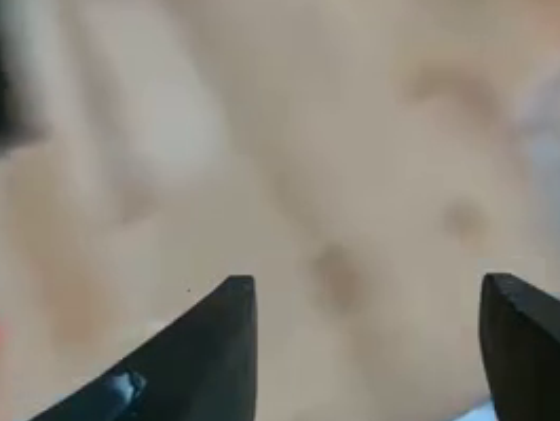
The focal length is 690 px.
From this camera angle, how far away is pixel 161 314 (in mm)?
343

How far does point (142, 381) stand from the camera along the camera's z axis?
0.071 metres

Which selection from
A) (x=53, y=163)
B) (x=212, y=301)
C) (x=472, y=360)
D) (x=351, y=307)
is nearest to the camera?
(x=212, y=301)

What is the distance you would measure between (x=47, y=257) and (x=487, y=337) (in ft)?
1.011

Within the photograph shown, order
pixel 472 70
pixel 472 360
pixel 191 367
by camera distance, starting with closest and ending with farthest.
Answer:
pixel 191 367, pixel 472 360, pixel 472 70

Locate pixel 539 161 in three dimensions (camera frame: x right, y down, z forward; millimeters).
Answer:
(127, -24, 329)

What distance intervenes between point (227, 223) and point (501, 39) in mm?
175

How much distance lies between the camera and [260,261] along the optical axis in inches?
13.46

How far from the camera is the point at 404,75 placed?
363 millimetres

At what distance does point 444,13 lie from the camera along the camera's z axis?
0.372 m

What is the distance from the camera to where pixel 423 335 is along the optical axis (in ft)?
1.019

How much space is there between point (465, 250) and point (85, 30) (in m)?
0.263

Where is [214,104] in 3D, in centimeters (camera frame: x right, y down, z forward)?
(-3.5, -5.9, 38.3)

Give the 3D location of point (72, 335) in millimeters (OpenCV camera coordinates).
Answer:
(-102, 62, 350)

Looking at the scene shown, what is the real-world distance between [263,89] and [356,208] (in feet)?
0.291

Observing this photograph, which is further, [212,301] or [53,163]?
[53,163]

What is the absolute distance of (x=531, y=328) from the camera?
85mm

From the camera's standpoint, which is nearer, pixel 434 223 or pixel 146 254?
pixel 434 223

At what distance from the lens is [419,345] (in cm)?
31.0

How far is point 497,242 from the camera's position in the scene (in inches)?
12.55

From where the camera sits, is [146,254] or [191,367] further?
[146,254]

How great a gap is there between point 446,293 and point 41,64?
0.901 ft

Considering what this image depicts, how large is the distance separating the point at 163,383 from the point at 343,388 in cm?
25.0
